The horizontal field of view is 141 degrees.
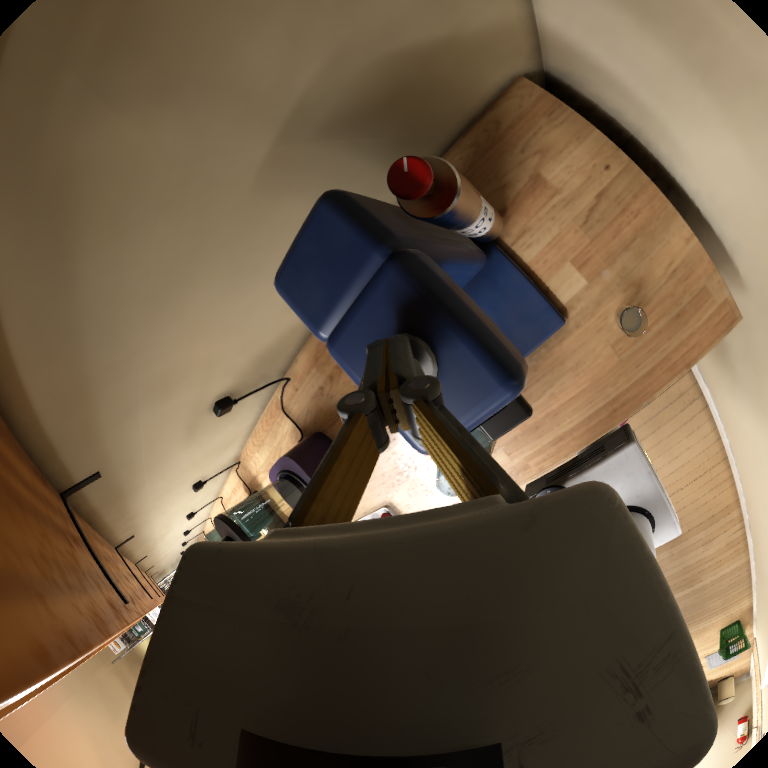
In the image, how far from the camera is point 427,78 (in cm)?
23.1

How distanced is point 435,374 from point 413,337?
0.03 m

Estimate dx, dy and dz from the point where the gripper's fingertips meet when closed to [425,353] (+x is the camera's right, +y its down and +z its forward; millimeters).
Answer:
(20, -9, 7)

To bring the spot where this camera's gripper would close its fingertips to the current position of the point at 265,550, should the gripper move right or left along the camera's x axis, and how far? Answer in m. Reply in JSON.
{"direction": "left", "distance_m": 0.028}

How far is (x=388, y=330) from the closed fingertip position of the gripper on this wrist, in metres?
0.03

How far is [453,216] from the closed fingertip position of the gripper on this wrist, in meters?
0.15

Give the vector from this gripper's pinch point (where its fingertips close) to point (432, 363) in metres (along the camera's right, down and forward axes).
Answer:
(0.024, -0.003, 0.007)

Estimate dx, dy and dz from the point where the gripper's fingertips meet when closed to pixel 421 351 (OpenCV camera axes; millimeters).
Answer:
(17, -10, 8)

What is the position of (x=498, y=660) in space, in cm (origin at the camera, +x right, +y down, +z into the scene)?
(1.5, 3.5, 2.7)

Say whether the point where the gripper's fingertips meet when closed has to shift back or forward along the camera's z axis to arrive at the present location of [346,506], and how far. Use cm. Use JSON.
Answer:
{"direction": "back", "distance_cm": 7.2}

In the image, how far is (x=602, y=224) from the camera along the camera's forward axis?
13.04 inches

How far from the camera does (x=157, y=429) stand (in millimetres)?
450

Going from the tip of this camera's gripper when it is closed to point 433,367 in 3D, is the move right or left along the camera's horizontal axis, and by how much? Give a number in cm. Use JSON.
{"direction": "right", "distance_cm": 2.4}

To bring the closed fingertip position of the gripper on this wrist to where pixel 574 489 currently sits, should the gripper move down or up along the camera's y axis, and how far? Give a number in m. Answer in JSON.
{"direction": "down", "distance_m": 0.028}

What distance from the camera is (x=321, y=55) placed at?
0.15m

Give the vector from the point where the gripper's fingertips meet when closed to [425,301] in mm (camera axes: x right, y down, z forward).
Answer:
(19, -38, 0)

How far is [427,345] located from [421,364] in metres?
0.01

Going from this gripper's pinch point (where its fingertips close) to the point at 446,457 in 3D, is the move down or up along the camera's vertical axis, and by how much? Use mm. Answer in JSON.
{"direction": "down", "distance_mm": 33}

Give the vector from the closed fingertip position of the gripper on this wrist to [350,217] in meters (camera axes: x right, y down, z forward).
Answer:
(-0.026, -0.096, 0.005)
